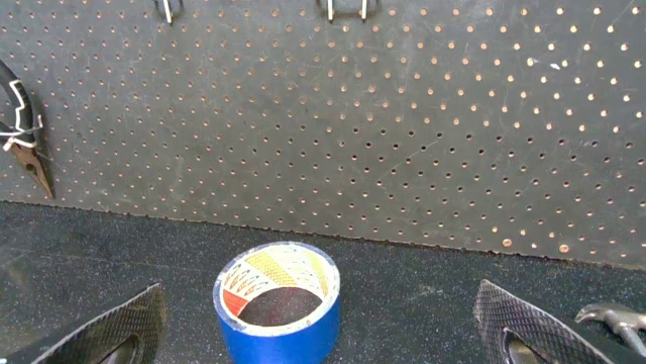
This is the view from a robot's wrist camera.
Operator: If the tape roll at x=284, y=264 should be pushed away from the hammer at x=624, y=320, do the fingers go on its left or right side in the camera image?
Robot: Right.
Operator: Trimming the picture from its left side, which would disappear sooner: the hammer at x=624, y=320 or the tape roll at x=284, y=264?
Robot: The tape roll.
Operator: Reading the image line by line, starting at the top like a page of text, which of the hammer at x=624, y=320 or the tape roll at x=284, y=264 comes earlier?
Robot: The tape roll.
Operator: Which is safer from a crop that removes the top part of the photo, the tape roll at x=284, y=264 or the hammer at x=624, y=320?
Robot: The hammer.
